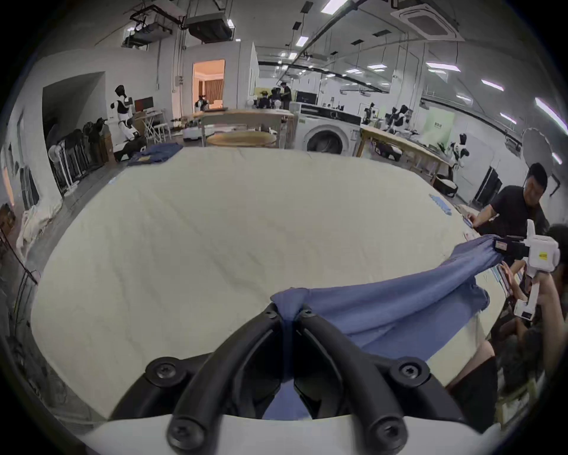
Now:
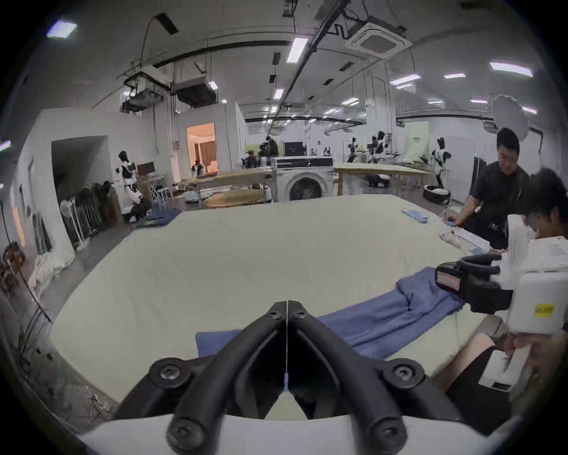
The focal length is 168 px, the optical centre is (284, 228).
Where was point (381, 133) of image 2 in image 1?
[404, 108]
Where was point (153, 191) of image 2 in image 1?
[149, 127]
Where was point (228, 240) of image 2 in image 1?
[250, 188]
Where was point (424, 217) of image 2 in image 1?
[448, 208]
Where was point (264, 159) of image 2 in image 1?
[277, 102]
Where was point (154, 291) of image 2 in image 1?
[147, 258]
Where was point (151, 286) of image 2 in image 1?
[142, 249]
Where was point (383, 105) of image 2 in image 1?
[411, 82]
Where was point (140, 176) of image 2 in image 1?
[137, 111]
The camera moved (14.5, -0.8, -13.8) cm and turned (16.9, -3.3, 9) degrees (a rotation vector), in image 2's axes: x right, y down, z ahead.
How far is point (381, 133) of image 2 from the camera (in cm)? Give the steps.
Match in image 1: (404, 108)
Lens distortion: too large to triangulate
Depth ≈ 354.8 cm
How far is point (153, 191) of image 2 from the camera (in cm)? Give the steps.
Match in image 1: (149, 127)
Lens distortion: too large to triangulate
Depth ≈ 348.8 cm
